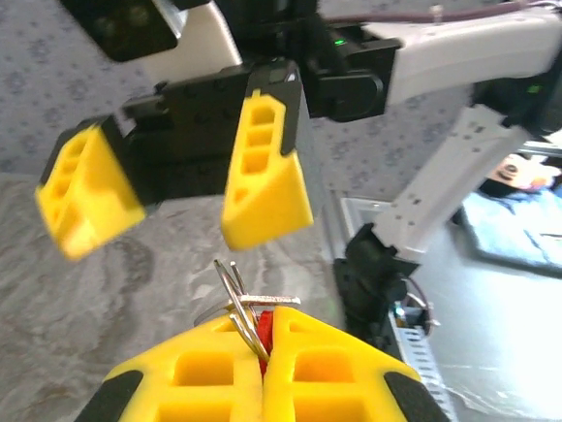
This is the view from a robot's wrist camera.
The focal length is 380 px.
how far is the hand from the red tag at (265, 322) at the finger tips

1.3 cm

